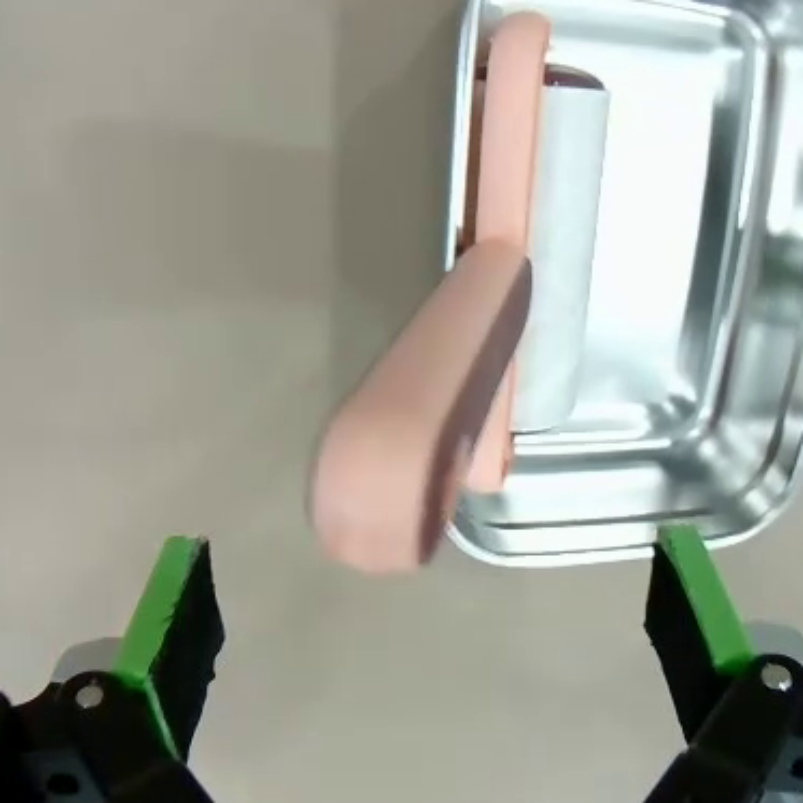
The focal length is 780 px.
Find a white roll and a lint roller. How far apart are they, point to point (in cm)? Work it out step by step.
White roll: at (562, 224), depth ≈ 20.7 cm
Lint roller: at (425, 429), depth ≈ 10.1 cm
Difference across the image ≈ 5.6 cm
Depth difference = 20.7 − 10.1 = 10.6 cm
Total distance = √(difference across the image² + depth difference²) = √(5.6² + 10.6²) = 12.0 cm
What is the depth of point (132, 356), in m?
0.250
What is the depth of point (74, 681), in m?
0.097
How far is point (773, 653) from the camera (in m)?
0.098
